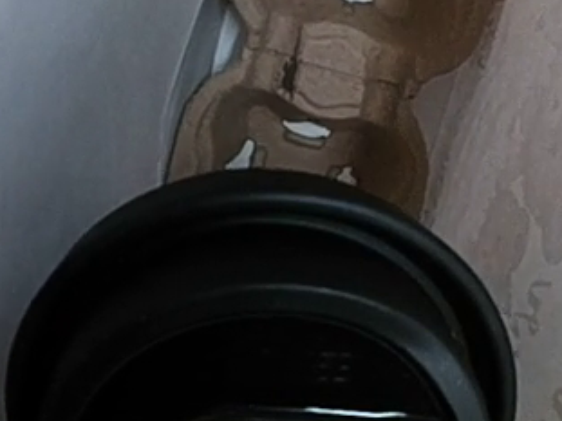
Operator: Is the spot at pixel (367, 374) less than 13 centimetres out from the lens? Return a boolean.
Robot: true
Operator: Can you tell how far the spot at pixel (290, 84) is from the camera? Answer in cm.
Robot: 25.1 centimetres
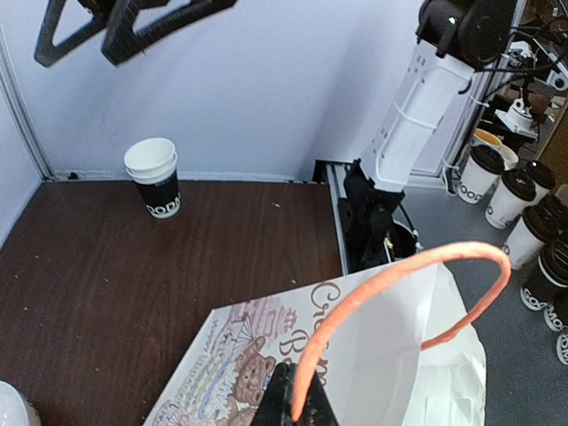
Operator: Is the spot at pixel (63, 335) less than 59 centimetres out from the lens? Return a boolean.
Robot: true
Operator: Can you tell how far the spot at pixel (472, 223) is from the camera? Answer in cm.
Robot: 56.3 centimetres
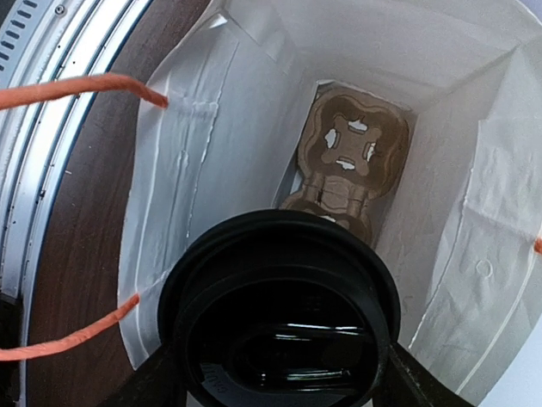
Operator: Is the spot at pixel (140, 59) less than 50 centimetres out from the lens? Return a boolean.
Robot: true
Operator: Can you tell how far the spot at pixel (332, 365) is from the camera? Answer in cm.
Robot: 8.0 centimetres
